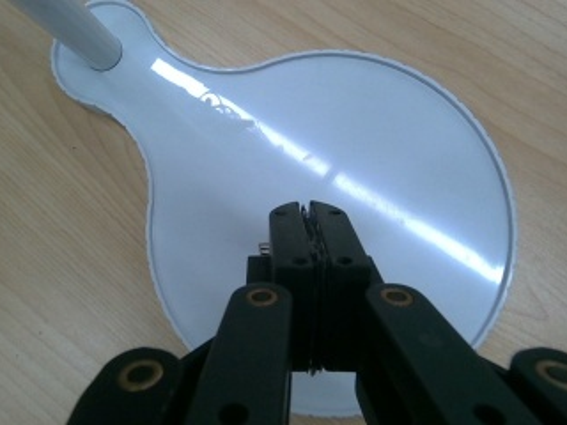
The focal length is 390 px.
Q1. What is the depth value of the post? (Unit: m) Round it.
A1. 0.17 m.

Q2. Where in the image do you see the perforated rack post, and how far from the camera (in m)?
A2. I can't spot any perforated rack post.

